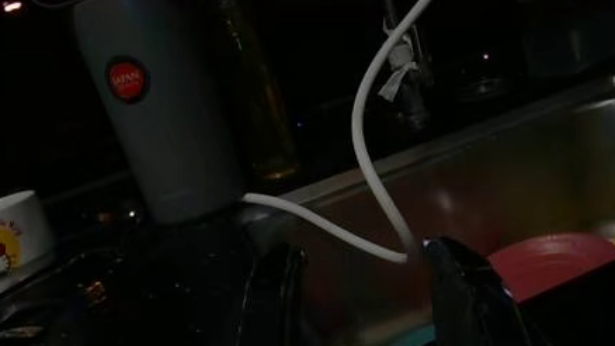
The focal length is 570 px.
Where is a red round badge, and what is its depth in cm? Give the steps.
Pixel: (128, 79)
Endpoints: (128, 59), (128, 101)
Span in the image = 101 - 59 = 42 px
Real span ~ 4.2 cm
Distance from the camera = focal length * real span / span in the image = 570 * 4.2 / 42 = 57.0 cm
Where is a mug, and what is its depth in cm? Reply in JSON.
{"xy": [3, 238], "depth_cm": 54.9}
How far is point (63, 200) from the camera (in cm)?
70.6
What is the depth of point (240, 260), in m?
0.471
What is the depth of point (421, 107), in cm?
73.9
